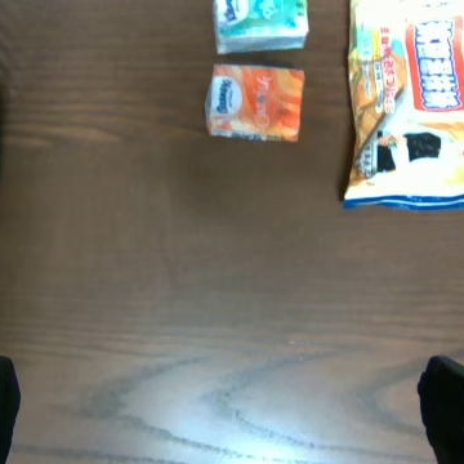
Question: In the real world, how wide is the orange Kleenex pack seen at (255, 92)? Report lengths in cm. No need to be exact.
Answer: 7cm.

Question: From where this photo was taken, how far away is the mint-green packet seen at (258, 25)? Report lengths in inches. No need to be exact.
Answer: 13in.

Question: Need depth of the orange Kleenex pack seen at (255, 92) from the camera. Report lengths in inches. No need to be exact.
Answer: 13in.

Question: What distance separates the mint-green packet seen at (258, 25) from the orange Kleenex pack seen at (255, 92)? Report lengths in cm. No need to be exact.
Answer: 6cm.

